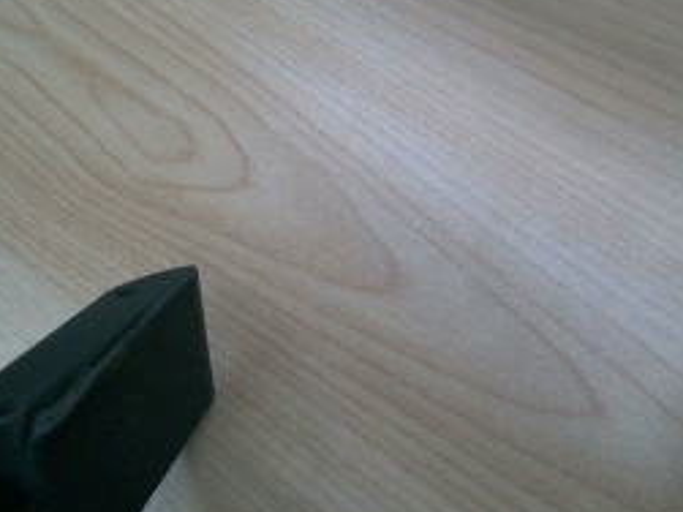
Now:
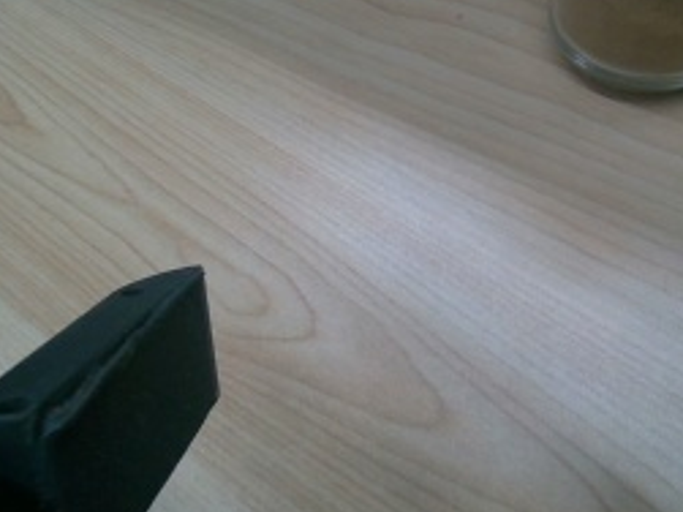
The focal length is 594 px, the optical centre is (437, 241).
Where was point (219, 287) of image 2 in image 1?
[137, 131]
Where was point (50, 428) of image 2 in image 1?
on the gripper
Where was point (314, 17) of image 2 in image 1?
out of view
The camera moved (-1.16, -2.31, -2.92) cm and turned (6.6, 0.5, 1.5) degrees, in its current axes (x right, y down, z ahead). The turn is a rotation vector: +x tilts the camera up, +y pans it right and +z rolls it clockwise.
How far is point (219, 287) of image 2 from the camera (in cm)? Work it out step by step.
In image 1: (137, 131)
Lens distortion: small
With the camera's turn undone = (137, 131) rotated by (-6.6, -0.5, -1.5) degrees = (133, 208)
Disparity in x = 133 - 219 = -86 px
Pixels from centre = 133 - 437 = -304 px
Depth = (focal length * move right - pixels from centre * move ahead) / disparity = (594 * (-1.16) - (-304) * (-2.92)) / (-86) = (-689.04 - 887.68) / (-86) = -1576.72 / (-86) = 18.3 cm
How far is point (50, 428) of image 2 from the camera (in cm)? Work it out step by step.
In image 1: it moves with the camera, so can't triangulate
Estimated depth: about 5.8 cm
